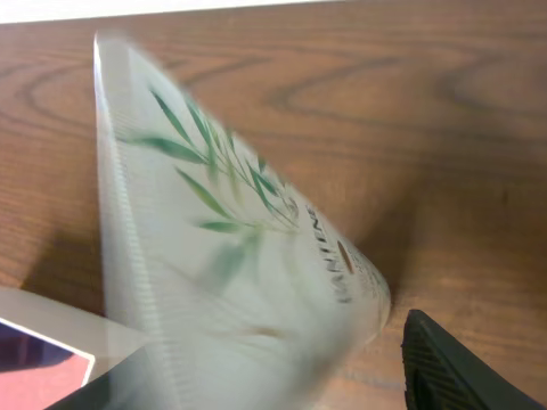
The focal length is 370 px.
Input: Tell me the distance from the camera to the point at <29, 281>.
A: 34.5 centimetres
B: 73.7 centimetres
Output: A
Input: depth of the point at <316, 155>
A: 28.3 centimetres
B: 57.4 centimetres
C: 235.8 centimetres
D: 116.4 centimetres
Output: A
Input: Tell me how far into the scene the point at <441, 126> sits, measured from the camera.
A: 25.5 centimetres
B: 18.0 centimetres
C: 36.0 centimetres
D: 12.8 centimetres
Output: A
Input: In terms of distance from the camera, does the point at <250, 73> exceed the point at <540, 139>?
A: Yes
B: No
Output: A
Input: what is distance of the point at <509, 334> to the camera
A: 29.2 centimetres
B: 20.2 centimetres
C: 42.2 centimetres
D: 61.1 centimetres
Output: B
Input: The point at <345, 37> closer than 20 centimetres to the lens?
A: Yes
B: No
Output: B
